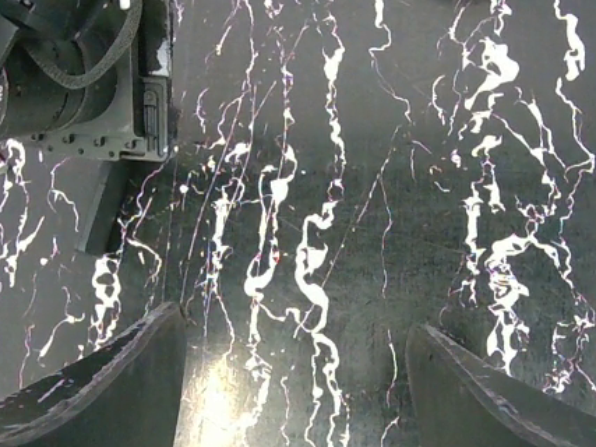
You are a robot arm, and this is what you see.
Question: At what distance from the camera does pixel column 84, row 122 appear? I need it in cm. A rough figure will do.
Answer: 33 centimeters

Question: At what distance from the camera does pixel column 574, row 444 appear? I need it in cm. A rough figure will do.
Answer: 7 centimeters

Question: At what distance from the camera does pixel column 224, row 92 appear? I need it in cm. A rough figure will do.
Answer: 46 centimeters

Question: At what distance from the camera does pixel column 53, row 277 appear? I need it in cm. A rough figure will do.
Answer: 45 centimeters

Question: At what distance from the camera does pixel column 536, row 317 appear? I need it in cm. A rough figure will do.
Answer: 37 centimeters

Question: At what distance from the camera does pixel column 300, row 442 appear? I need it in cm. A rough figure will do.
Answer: 38 centimeters

